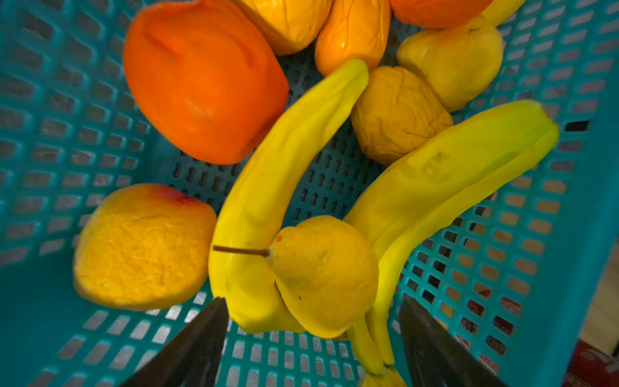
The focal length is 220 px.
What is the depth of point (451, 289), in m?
0.142
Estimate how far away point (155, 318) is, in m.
0.123
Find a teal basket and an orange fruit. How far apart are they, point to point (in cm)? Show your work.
Teal basket: at (84, 140), depth ≈ 10.3 cm
Orange fruit: at (204, 80), depth ≈ 8.9 cm
Difference in the image plane ≈ 6.7 cm
Depth difference = 10.3 - 8.9 = 1.4 cm
Straight-line distance = √(difference in the image plane² + depth difference²) = √(6.7² + 1.4²) = 6.8 cm
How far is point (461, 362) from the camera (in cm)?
6.1
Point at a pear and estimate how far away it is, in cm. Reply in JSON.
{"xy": [325, 274], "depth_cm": 9.5}
